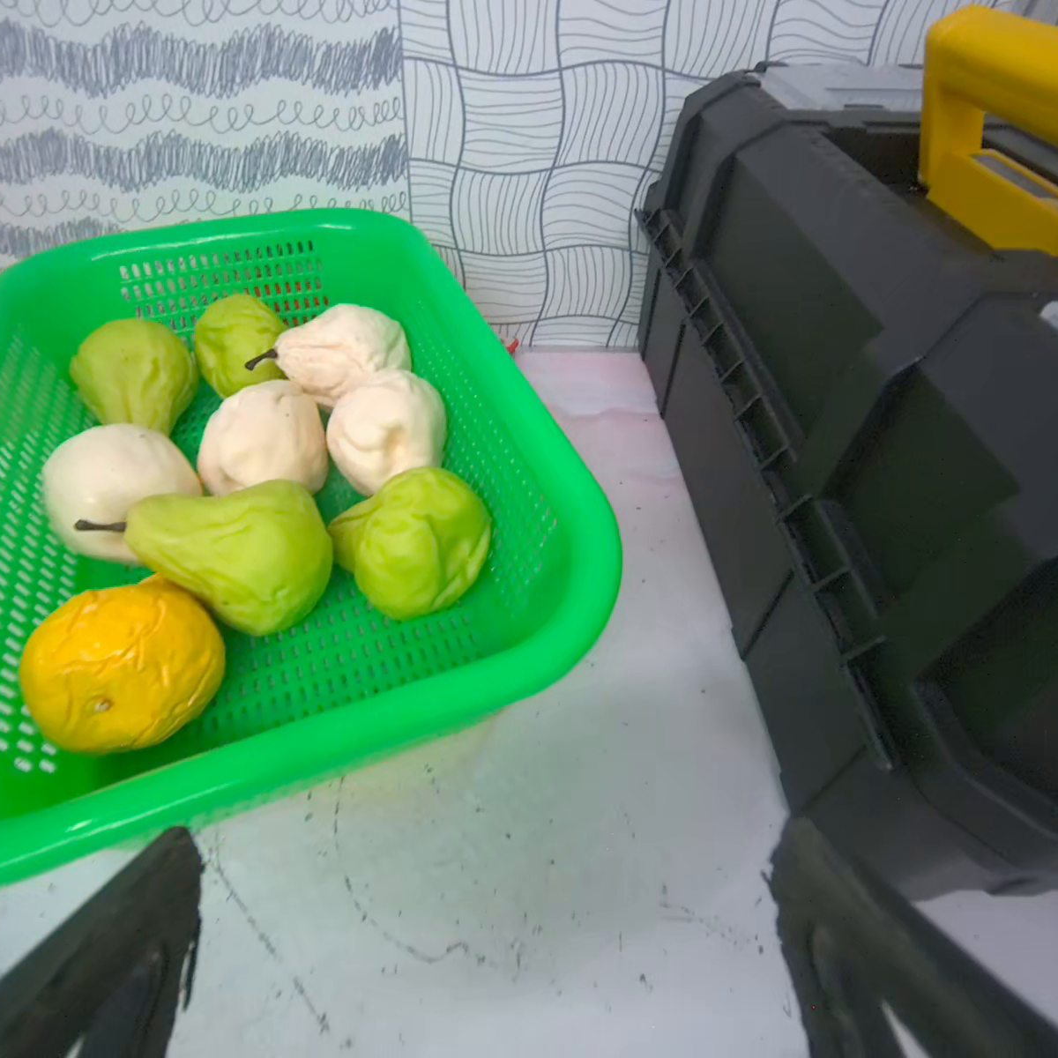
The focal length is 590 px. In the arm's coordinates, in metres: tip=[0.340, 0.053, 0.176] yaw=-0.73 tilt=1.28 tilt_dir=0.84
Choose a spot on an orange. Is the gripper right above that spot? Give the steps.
Orange: pixel (121, 665)
Spot straight below the gripper: (472, 1030)
Error right in the picture ≈ -0.134 m
Error up in the picture ≈ 0.090 m
Picture right, in the arm's axes = (cos(yaw), sin(yaw)) = (cos(-0.73), sin(-0.73)) = (0.745, -0.667)
Picture up, in the arm's axes = (-sin(yaw), cos(yaw)) = (0.667, 0.745)
Move = error right · picture right + error up · picture up = -0.134 · (0.745, -0.667) + 0.090 · (0.667, 0.745) = (-0.040, 0.156) m
Target = tip + move = (0.340, 0.053) + (-0.040, 0.156) = (0.300, 0.209) m
Length of the move = √((-0.040)² + 0.156²) = 0.161 m
Lined up (within 0.02 m)? 0.161 ≥ 0.02, so no
